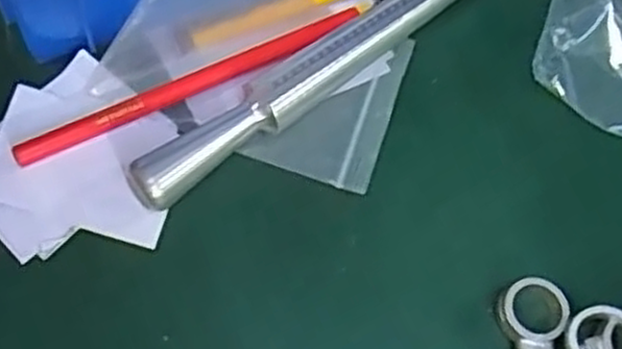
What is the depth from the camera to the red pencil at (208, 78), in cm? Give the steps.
Edges: (13, 158), (355, 16)
Actual size across the line of sight ~ 15.3 cm
Apparent size = sqrt((355 - 13)**2 + (158 - 16)**2) = 370 px
Focal length ~ 780 px
Depth = focal length * actual size / apparent size = 780 * 15.3 / 370 = 32.3 cm
